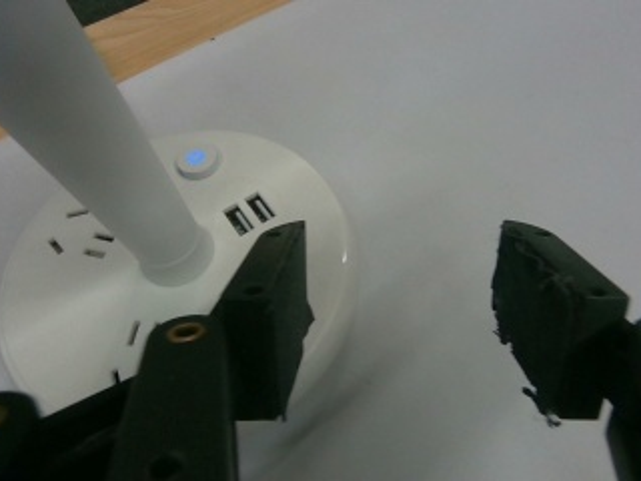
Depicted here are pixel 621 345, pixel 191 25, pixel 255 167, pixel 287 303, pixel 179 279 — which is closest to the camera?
pixel 621 345

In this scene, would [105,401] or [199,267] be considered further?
[199,267]

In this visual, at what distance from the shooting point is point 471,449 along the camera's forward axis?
0.452 feet

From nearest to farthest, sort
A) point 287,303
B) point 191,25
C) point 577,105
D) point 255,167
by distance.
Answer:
point 287,303, point 255,167, point 577,105, point 191,25

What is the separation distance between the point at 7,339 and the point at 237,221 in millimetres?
77

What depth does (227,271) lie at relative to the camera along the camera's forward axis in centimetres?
14.6

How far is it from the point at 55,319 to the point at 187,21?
0.771 ft

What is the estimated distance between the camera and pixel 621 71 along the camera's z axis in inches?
8.68

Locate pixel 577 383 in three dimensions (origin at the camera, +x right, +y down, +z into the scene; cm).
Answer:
(4.6, 2.6, 7.3)

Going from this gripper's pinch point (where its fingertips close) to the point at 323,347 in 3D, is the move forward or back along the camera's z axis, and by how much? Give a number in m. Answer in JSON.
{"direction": "forward", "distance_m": 0.022}

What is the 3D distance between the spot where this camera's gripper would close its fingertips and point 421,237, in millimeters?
72

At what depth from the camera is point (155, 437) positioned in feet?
0.173

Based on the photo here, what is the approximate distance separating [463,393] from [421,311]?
3.3 cm

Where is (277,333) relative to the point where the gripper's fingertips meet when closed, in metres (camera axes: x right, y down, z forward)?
(-0.028, 0.009, -0.034)

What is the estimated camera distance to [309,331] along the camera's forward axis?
0.134 metres

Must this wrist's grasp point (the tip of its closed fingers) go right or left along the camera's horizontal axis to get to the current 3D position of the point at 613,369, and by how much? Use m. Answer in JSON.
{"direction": "right", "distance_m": 0.029}

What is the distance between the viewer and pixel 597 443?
13.4cm

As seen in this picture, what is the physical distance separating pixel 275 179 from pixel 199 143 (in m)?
0.036

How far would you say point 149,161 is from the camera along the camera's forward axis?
0.110 meters

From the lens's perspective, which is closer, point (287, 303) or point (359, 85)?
point (287, 303)

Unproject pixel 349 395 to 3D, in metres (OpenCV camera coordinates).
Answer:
(0.010, 0.054, 0.151)

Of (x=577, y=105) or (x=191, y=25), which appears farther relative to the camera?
(x=191, y=25)

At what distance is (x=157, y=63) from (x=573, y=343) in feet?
0.928

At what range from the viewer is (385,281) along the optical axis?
0.171m

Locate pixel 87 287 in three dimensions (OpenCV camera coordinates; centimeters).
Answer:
(-7.5, 1.5, 14.7)

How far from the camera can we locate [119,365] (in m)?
0.133
